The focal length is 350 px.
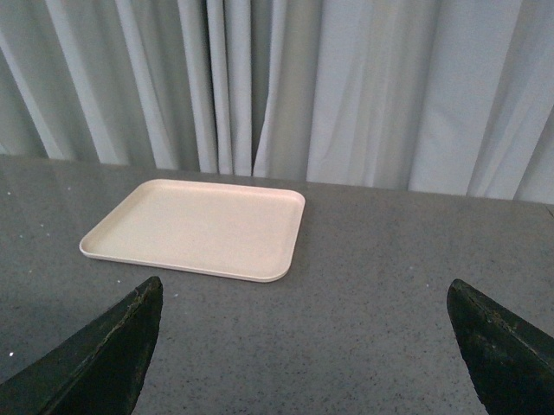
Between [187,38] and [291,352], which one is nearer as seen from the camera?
[291,352]

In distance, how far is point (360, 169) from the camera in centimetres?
64.7

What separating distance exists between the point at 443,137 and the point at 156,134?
533mm

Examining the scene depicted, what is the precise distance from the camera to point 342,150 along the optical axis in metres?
0.622

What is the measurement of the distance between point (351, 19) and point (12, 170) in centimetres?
73.7

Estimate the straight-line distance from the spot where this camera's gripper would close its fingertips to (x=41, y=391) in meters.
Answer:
0.064

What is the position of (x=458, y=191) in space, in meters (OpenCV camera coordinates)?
(0.325, -0.036, 0.615)

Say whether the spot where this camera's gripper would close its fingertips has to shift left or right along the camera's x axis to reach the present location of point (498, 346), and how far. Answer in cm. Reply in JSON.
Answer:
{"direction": "right", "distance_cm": 4.3}

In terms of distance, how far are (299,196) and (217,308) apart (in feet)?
0.874

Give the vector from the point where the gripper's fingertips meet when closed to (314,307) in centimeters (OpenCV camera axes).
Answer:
(3.6, 9.1, 30.8)

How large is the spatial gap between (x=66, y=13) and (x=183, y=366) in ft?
2.004

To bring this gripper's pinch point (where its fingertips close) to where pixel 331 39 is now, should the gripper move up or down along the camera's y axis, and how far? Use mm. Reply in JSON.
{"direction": "up", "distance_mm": 284}

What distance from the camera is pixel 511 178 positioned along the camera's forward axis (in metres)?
0.578

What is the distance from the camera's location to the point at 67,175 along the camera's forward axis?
2.330 feet

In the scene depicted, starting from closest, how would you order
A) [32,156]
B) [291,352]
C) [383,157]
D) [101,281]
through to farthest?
[291,352], [101,281], [383,157], [32,156]

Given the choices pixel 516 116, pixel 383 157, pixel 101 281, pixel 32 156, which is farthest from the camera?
pixel 32 156

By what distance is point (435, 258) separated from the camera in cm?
48.1

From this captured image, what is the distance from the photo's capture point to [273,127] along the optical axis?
2.082ft

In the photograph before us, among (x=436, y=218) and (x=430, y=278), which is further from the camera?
(x=436, y=218)

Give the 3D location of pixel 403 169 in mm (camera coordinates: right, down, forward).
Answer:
(239, -81, 651)

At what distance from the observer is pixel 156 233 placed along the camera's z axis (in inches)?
20.96

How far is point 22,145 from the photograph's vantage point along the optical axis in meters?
0.804

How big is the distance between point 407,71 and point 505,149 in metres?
0.200

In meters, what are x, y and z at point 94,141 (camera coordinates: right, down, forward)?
(-0.392, -0.151, 0.735)

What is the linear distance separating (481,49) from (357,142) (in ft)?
0.723

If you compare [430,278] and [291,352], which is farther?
[430,278]

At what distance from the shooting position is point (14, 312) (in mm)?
402
